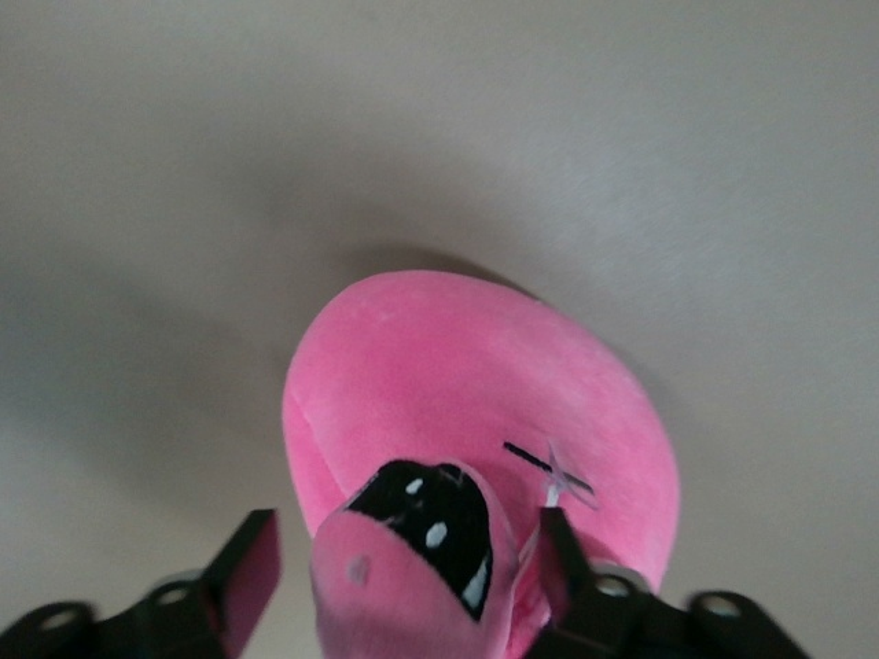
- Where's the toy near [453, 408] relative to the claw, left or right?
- With the gripper as reference, the toy near [453, 408] sits to the right.
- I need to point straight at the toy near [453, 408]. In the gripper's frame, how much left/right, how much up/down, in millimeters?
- The alignment correction needed for the toy near [453, 408] in the gripper's own frame is 14 millimeters to the right and 35 millimeters up.
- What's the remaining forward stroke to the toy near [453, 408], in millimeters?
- Ignoring sideways offset, the toy near [453, 408] is ahead of the fingertips along the gripper's axis by 6 millimeters.
